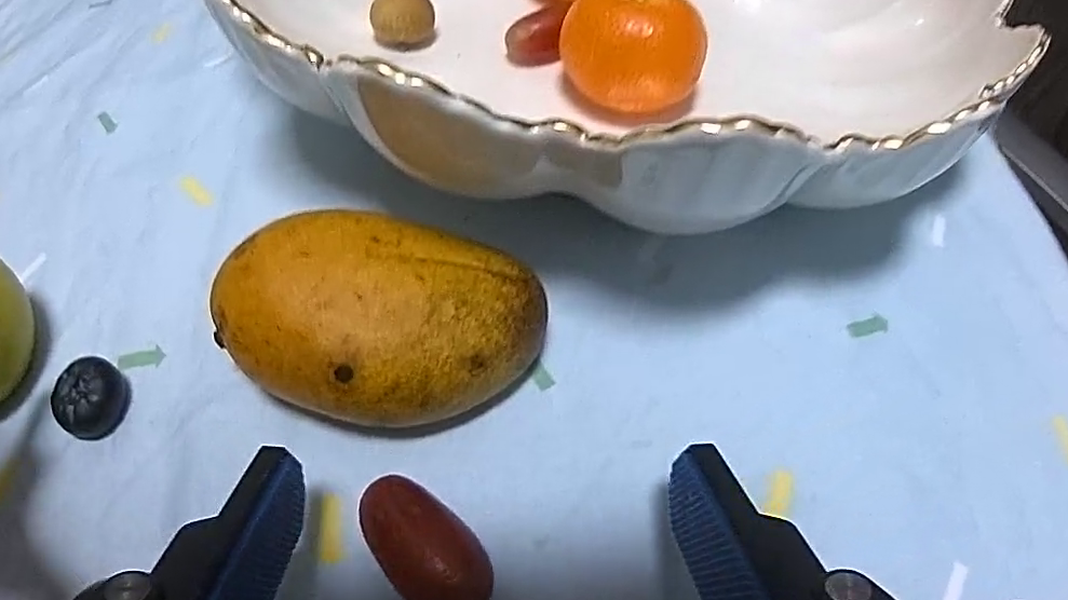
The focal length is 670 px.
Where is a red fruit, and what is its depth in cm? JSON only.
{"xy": [430, 556], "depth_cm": 11.6}
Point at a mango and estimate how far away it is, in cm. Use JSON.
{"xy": [357, 317], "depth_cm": 13.0}
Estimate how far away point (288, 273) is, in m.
0.134
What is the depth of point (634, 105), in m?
0.188
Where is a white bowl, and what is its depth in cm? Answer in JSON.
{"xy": [862, 50], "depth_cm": 21.4}
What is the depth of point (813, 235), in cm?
17.6
